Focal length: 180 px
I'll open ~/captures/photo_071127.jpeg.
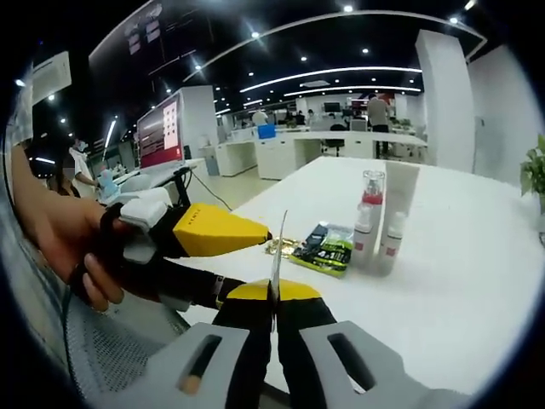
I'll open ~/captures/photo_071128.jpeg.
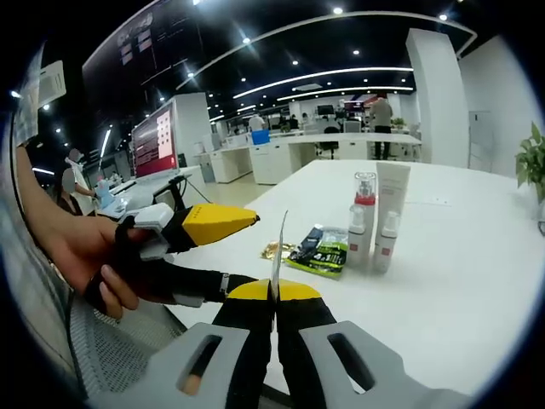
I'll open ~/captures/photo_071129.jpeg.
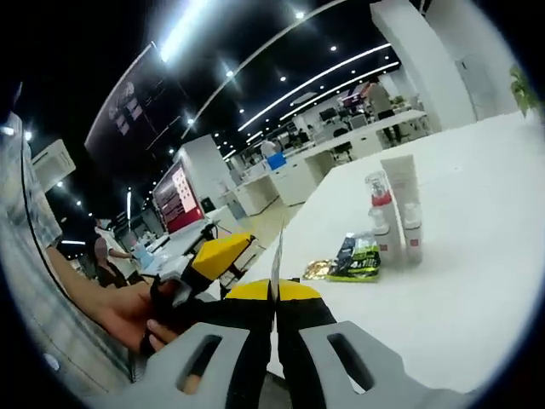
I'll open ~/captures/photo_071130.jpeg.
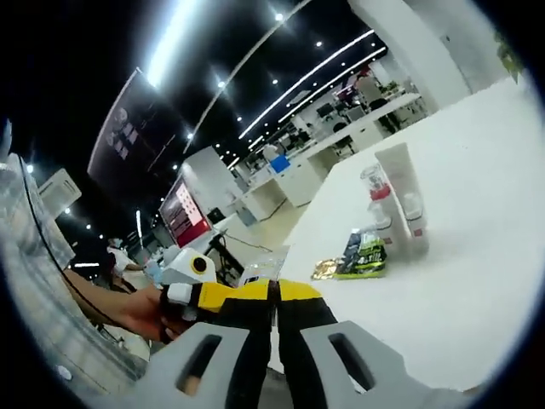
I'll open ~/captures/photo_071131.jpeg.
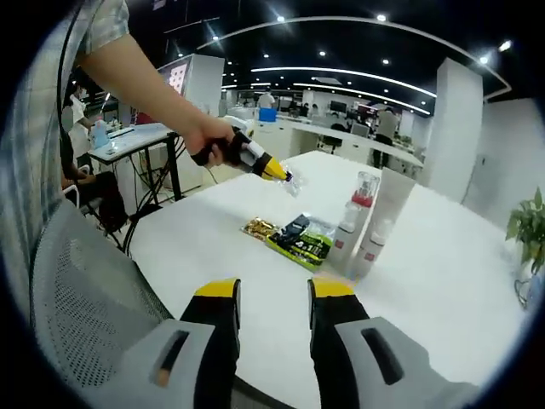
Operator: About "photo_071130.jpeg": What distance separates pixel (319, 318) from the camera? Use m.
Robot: 0.067m
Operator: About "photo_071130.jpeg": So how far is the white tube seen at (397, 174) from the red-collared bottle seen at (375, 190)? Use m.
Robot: 0.050m
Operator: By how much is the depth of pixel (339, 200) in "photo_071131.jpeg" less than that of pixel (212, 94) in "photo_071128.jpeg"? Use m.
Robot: 4.142m
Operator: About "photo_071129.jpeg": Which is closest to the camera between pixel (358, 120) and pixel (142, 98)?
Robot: pixel (142, 98)
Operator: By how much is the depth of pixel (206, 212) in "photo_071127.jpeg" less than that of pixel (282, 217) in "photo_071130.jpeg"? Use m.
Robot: 3.262m
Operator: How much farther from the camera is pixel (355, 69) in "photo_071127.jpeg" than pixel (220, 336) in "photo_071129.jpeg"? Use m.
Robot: 3.579m
